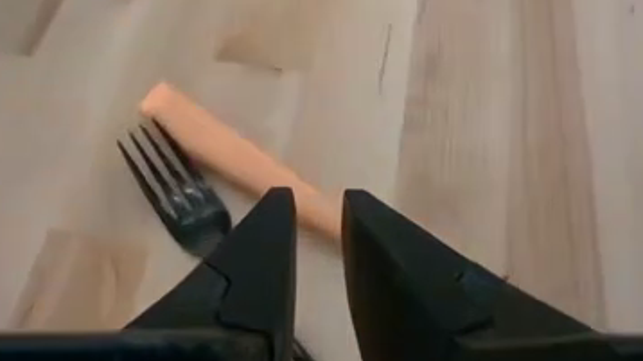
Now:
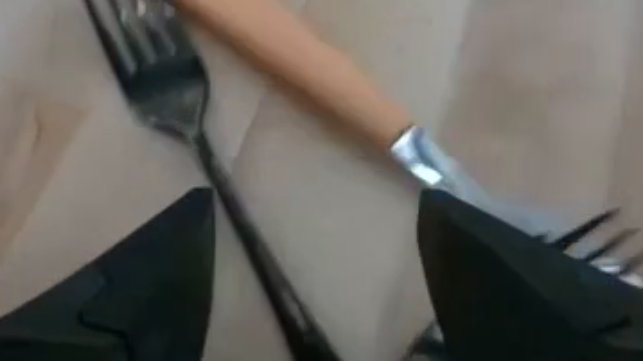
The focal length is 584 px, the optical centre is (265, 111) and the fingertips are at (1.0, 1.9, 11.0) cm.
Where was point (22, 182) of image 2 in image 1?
[112, 310]
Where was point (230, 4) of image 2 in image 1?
[239, 163]
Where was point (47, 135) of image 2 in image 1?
[123, 275]
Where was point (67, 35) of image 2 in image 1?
[120, 195]
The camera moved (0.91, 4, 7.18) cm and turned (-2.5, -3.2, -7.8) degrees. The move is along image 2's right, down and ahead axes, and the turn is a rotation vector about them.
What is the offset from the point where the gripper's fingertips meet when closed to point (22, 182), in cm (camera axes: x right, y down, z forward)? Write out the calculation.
Same point in image 1: (112, 310)
Lens distortion: small
Without the rotation = (112, 310) rotated by (2.5, 3.2, 7.8) degrees = (125, 260)
Shift in x = 125 − 22 = 103 px
Pixels from centre = 125 − 265 = -140 px
Depth = (focal length × move right − pixels from centre × move ahead) ÷ shift = (584 × 0.91 − (-140) × 7.18) ÷ 103 = (531.44 − (-1005.2)) ÷ 103 = 1536.64 ÷ 103 = 14.9 cm
Right of the camera = (x − centre x) × depth ÷ focal length = (22 − 265) × 14.9 ÷ 584 = -6.2 cm
Down from the camera = (y − centre y) × depth ÷ focal length = (182 − 111) × 14.9 ÷ 584 = 1.8 cm
From the fingertips = (right, down, depth) − fingertips = (-6.2, 1.8, 14.9) − (1.0, 1.9, 11.0) = (-7.2, -0.1, 3.9) cm
Between the fingers? no
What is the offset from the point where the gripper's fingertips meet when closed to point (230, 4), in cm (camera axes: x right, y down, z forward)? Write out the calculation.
Same point in image 1: (239, 163)
Lens distortion: small
Without the rotation = (239, 163) rotated by (2.5, 3.2, 7.8) degrees = (267, 136)
Shift in y = 136 − 4 = 132 px
Pixels from centre = 136 − 111 = 25 px
Depth = (focal length × move down − pixels from centre × move ahead) ÷ shift = (584 × 4 − 25 × 7.18) ÷ 132 = (2336 − 179.5) ÷ 132 = 2156.5 ÷ 132 = 16.3 cm
Right of the camera = (x − centre x) × depth ÷ focal length = (230 − 265) × 16.3 ÷ 584 = -1.0 cm
Down from the camera = (y − centre y) × depth ÷ focal length = (4 − 111) × 16.3 ÷ 584 = -3.0 cm
From the fingertips = (right, down, depth) − fingertips = (-1.0, -3.0, 16.3) − (1.0, 1.9, 11.0) = (-2.0, -4.9, 5.3) cm
Between the fingers? no
